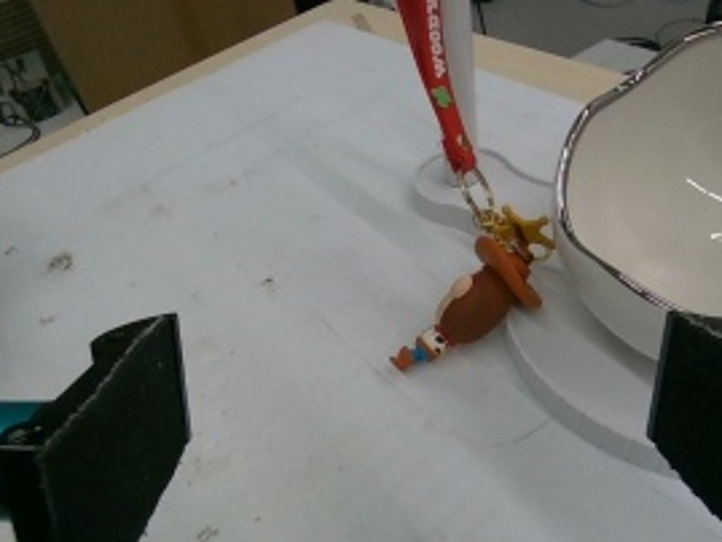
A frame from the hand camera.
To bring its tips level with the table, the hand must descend 12 cm.
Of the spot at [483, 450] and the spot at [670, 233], the spot at [670, 233] is higher.
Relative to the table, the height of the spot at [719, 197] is 4 cm.
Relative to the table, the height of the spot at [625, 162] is 6 cm.
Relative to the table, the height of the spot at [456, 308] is 3 cm.
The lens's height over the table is 21 cm.
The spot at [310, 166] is 0 cm above the table.
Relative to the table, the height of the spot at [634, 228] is 4 cm.
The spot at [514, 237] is 4 cm above the table.
